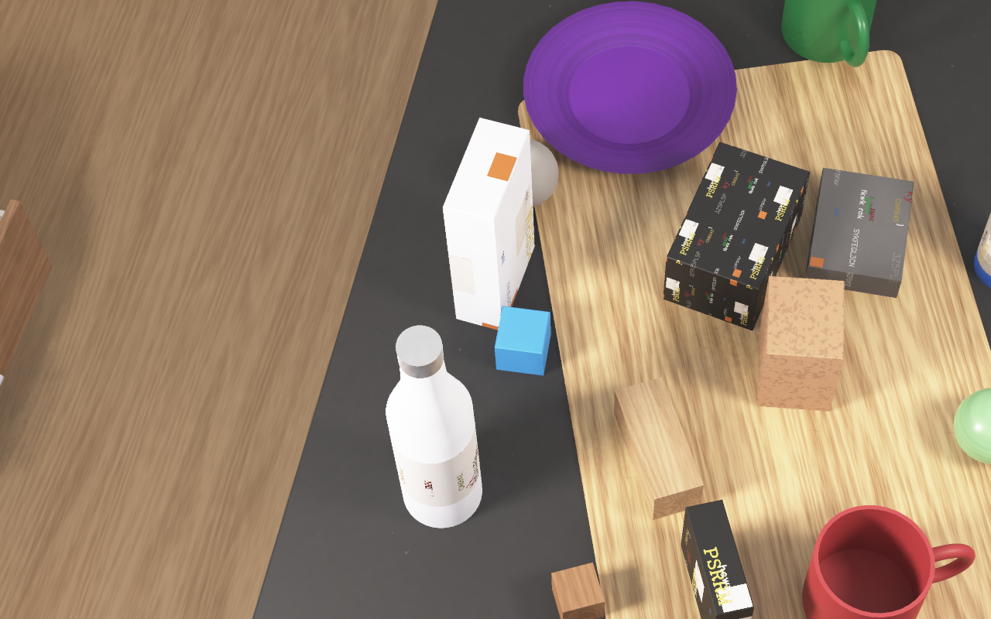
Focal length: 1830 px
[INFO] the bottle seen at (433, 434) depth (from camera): 124cm
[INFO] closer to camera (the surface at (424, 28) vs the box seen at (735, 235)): the box seen at (735, 235)
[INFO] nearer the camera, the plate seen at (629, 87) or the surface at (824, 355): the surface at (824, 355)
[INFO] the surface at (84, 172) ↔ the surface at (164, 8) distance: 31cm
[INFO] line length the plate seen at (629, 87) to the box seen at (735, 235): 21cm
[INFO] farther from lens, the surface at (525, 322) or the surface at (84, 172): the surface at (84, 172)
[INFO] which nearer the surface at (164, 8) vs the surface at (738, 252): the surface at (738, 252)
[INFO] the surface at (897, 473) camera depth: 137cm
